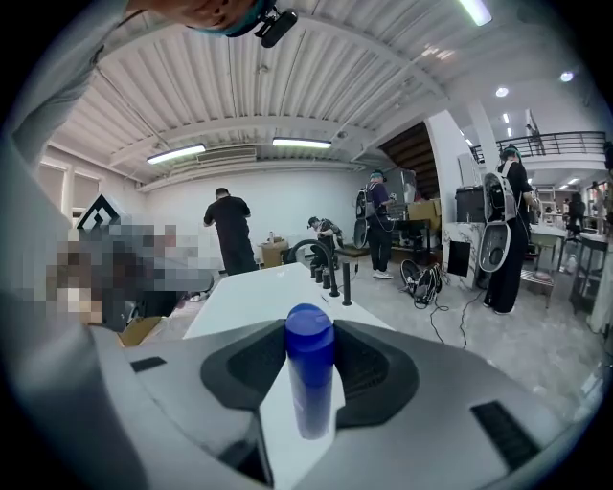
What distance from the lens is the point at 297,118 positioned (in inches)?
81.35

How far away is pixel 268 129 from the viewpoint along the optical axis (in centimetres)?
230.6

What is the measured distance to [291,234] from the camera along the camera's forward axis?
3955 millimetres

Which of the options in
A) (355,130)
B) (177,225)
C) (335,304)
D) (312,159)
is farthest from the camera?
(312,159)

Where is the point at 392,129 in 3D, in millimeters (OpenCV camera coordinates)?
(1646, -2369, 2144)

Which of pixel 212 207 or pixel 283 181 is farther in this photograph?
pixel 283 181

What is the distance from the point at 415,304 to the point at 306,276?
127.6 centimetres

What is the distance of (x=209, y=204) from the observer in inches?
125.88

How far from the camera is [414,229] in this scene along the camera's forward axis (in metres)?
2.059

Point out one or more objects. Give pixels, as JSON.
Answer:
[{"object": "bottle", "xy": [309, 378]}]

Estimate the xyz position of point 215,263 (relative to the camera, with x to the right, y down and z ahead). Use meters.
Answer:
(-2.460, 0.387, 3.377)

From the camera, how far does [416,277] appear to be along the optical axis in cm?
155.5

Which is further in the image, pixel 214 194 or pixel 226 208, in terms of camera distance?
pixel 214 194

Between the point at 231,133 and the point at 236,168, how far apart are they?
35.05 inches

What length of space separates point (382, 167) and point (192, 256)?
250.61 inches

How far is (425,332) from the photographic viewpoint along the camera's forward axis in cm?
92.9

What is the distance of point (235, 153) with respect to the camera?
256.4cm

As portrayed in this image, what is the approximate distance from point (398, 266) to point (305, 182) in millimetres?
3239
